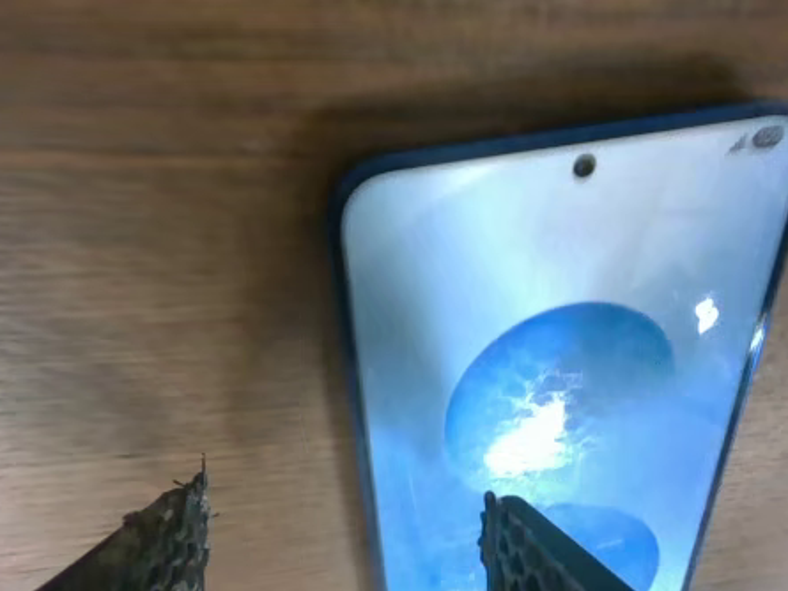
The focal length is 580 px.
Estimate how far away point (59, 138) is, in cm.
7.8
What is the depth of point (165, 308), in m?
0.092
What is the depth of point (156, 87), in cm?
7.7
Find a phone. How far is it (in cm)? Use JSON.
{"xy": [562, 257], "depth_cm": 8.7}
